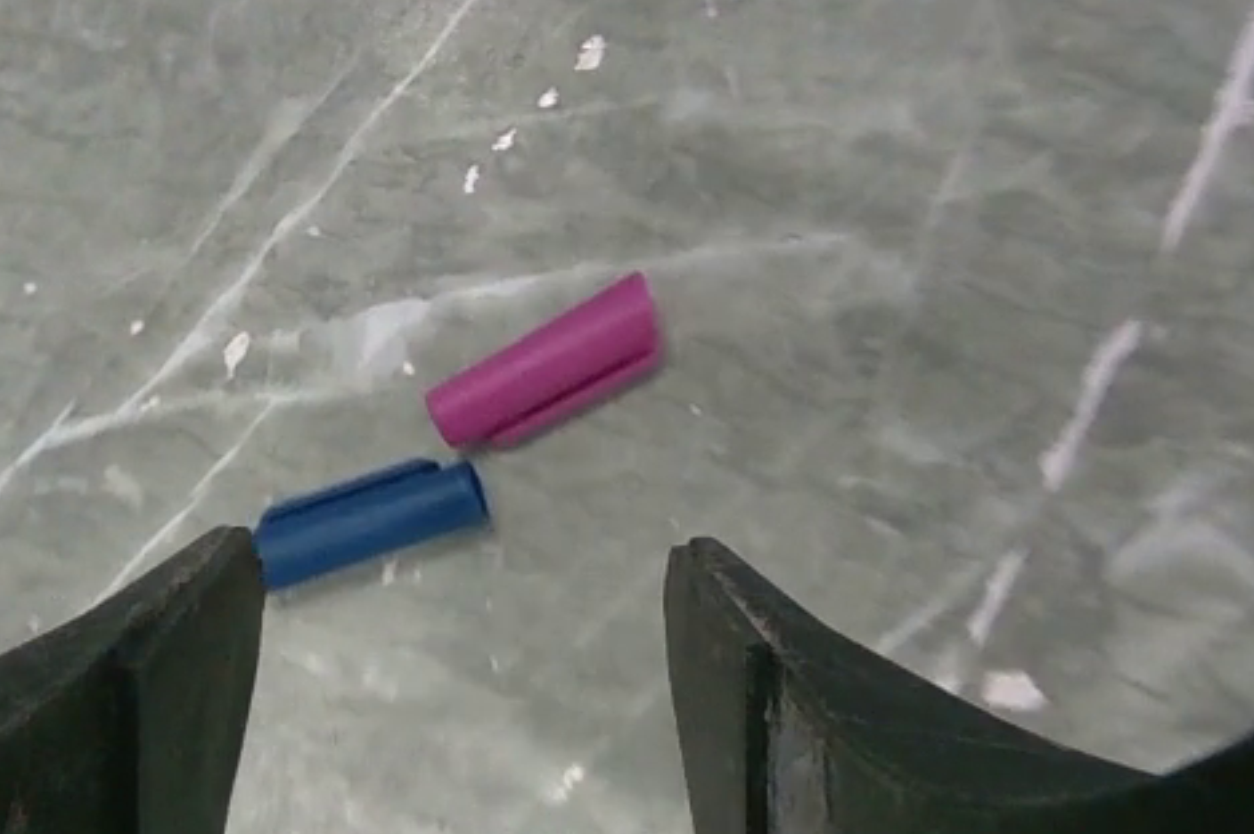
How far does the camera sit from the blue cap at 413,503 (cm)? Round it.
19 centimetres or so.
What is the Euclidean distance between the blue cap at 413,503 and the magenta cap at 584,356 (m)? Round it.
Around 0.04 metres, point to point.
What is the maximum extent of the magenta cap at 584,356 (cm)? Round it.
It's 4 centimetres long.
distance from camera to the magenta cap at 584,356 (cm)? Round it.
The depth is 19 centimetres.
